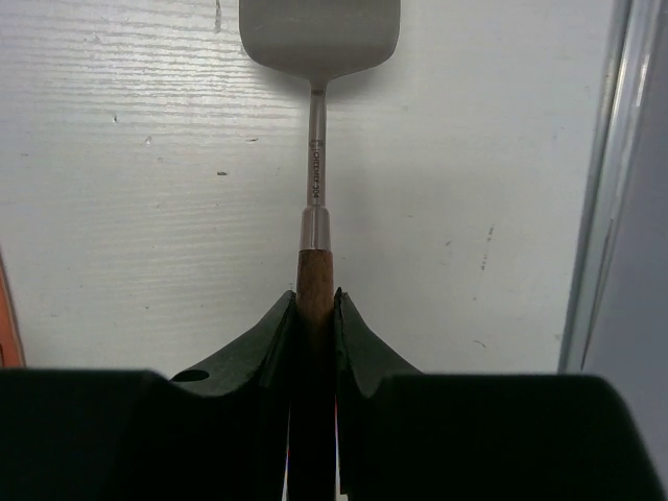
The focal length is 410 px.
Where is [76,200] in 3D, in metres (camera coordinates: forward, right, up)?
(0.189, -0.120, 0.026)

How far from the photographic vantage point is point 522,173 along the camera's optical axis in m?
0.216

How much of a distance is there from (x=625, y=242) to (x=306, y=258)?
0.222 m

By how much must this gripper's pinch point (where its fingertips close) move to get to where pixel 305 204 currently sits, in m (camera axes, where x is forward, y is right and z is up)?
(0.055, -0.008, 0.043)

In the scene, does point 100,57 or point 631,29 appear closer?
point 100,57

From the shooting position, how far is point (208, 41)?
0.587 ft

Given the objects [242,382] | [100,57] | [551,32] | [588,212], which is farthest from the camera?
[588,212]

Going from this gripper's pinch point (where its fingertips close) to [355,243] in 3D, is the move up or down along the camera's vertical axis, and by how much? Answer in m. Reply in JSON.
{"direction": "up", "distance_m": 0.023}

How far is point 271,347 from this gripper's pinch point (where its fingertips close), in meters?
0.056

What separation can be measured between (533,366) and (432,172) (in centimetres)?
14.0

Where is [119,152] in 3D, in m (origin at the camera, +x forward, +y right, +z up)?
(0.186, -0.099, 0.048)

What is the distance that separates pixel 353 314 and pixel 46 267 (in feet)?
0.535

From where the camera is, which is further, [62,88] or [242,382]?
[62,88]

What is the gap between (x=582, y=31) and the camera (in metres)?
0.201

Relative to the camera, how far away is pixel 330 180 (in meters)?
0.203

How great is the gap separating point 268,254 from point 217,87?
3.22 inches

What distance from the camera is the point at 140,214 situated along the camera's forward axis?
19.5 centimetres

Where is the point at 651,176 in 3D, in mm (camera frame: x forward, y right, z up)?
(236, 185, 47)

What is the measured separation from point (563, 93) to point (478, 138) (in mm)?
50

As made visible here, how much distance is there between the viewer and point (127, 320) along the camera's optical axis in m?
0.208

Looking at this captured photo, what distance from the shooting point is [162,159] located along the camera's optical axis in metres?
0.189

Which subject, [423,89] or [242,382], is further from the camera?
[423,89]

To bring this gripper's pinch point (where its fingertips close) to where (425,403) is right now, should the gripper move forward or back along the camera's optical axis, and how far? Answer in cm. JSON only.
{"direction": "back", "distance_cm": 11.7}

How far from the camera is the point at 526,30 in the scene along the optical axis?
0.197 meters

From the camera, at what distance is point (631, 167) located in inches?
9.23

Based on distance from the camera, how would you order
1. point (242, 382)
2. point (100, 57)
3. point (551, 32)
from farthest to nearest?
point (551, 32)
point (100, 57)
point (242, 382)

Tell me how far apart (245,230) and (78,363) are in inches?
4.43
